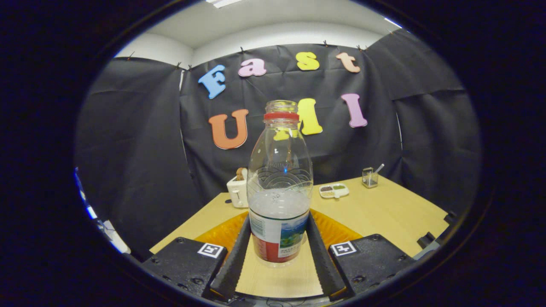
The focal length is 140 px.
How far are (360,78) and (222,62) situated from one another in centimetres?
122.2

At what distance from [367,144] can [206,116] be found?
4.181 feet

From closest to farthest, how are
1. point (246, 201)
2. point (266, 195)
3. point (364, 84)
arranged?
point (266, 195), point (246, 201), point (364, 84)

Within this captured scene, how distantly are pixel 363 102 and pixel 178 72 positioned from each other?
171.1 centimetres

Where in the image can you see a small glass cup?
(370, 178)

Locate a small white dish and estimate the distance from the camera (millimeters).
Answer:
[334, 190], 679 millimeters

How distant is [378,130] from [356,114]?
0.250 m

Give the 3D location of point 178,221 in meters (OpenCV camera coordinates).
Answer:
(-0.737, 0.542, 0.748)

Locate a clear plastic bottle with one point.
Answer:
[279, 187]

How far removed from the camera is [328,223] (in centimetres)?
10.8

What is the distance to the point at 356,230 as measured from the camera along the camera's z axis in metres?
0.329

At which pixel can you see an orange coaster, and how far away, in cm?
[336,231], 9.4 cm

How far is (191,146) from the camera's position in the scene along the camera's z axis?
0.951 m

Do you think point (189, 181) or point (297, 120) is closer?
point (297, 120)

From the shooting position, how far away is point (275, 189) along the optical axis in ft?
0.342

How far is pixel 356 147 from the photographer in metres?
0.909

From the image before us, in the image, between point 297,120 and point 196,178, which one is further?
point 196,178

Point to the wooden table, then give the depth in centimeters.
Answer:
[384,218], 33.5 centimeters

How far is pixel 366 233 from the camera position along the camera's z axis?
30.0cm

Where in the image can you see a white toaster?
(238,192)

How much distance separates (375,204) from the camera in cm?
44.3

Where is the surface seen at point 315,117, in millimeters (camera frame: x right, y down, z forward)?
(265, -334, 906)

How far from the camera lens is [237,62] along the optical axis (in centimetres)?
89.2
